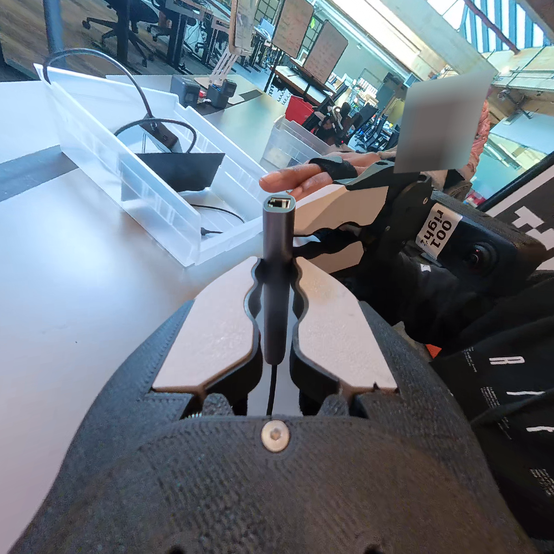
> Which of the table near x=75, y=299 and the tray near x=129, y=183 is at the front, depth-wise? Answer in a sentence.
The table near x=75, y=299 and the tray near x=129, y=183 differ in depth, and the closer of them is the table.
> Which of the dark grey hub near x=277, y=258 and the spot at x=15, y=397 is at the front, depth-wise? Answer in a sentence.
The dark grey hub near x=277, y=258 and the spot at x=15, y=397 differ in depth, and the closer of them is the dark grey hub near x=277, y=258.
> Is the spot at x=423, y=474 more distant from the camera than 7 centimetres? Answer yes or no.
No
